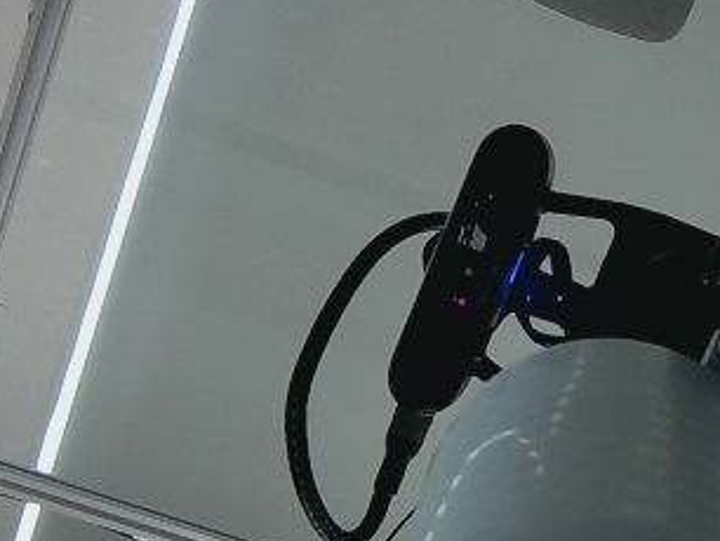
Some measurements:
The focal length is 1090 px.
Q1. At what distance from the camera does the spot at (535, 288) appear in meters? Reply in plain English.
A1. Looking through the camera, the spot at (535, 288) is about 0.30 m away.

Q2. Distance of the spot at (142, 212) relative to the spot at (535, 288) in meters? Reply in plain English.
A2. The distance separating the spot at (535, 288) and the spot at (142, 212) is roughly 2.19 m.

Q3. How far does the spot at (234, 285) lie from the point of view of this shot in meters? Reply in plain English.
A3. Seen from the camera, the spot at (234, 285) lies at a depth of 2.41 m.

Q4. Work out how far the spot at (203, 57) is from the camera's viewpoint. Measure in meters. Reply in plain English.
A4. Seen from the camera, the spot at (203, 57) lies at a depth of 2.37 m.

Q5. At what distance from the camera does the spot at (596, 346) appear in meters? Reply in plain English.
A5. In camera coordinates, the spot at (596, 346) has a depth of 0.19 m.

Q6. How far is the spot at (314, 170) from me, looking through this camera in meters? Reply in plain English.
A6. Along the camera's viewing axis, the spot at (314, 170) is 2.36 m out.

